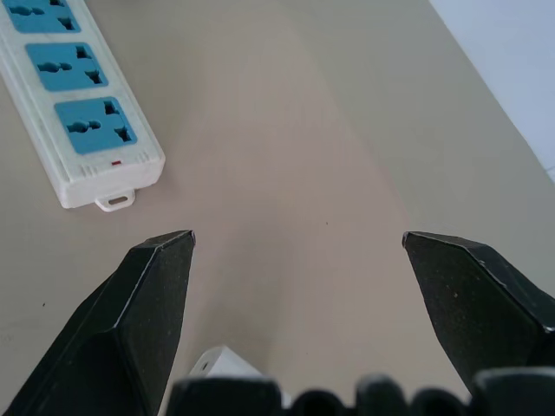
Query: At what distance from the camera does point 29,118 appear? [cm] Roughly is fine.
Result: Roughly 18 centimeters from the viewpoint.
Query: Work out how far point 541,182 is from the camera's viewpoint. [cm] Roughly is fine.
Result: I'd estimate 46 centimeters.
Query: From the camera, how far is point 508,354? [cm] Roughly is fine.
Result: The depth is 6 centimeters.
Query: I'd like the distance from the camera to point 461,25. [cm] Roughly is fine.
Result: I'd estimate 48 centimeters.
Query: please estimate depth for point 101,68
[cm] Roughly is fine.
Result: 20 centimeters, roughly.
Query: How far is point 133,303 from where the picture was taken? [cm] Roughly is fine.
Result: Estimated at 6 centimeters.
